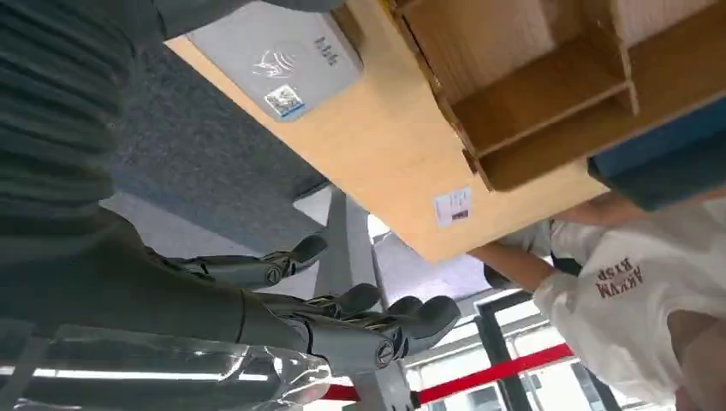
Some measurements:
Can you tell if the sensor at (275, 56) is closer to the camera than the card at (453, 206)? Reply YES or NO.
YES

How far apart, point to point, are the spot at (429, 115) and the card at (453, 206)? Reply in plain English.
Somewhere around 20.3 centimetres.

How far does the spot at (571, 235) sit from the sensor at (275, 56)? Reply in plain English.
Close to 79.6 centimetres.

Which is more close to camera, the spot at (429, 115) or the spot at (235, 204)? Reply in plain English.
The spot at (429, 115) is nearer.

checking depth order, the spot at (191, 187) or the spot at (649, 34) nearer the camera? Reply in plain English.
The spot at (649, 34) is nearer the lens.

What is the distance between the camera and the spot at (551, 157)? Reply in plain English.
That's 24.1 centimetres.

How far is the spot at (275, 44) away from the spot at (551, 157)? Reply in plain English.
~19.9 centimetres

